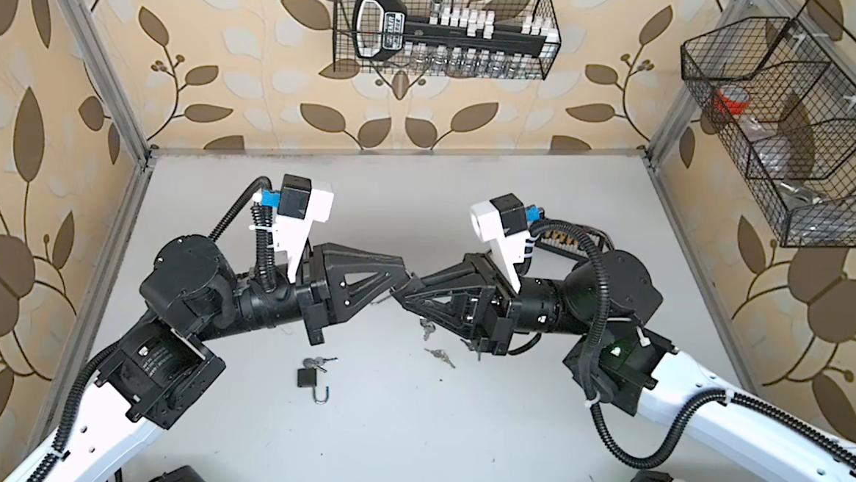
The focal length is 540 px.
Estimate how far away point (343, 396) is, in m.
0.882
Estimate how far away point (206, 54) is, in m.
1.078
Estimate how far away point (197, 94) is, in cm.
114.5
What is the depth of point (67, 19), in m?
0.982
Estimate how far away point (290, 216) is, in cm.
47.7
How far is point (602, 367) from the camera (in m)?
0.529
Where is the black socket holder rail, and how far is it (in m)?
(382, 29), 0.860 m
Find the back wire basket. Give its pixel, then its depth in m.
(429, 12), 0.829 m
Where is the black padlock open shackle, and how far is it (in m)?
(305, 377), 0.897 m
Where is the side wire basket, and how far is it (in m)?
(821, 137), 0.777 m
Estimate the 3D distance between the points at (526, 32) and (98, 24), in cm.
78.3
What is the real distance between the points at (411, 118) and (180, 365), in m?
0.846
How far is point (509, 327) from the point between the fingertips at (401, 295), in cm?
10.7
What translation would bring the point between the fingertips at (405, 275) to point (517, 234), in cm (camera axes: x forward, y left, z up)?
-1.9, -10.6, 4.1
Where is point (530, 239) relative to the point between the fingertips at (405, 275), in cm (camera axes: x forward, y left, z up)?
-0.3, -12.3, 3.5
